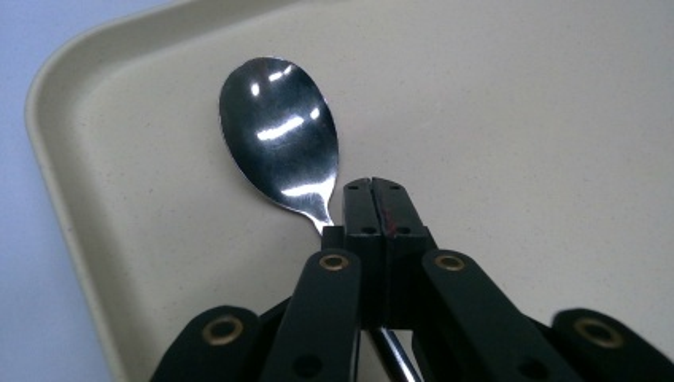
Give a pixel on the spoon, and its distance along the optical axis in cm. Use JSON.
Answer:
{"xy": [278, 134], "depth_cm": 9.8}

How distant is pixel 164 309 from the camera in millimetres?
99

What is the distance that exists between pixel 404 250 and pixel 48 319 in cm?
10.2

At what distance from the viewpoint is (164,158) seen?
117 millimetres

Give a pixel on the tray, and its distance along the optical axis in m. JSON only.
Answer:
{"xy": [515, 120], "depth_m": 0.137}

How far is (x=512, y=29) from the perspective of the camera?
15.6 centimetres

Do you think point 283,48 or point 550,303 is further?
point 283,48

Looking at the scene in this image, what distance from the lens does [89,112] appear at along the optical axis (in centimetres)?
12.0

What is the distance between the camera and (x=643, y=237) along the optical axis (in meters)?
0.122

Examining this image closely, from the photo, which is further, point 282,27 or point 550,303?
point 282,27

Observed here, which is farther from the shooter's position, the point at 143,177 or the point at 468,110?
the point at 468,110

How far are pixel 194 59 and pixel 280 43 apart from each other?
1.35 inches

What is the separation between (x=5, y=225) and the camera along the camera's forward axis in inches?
4.17

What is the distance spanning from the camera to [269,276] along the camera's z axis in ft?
0.347

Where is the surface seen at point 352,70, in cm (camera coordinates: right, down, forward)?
(0.6, -4.8, 13.9)

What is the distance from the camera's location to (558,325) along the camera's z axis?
0.184 feet

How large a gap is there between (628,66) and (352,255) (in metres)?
0.167

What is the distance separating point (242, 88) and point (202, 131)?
0.107ft

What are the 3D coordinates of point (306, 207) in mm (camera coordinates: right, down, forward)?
(-9, 5, 103)
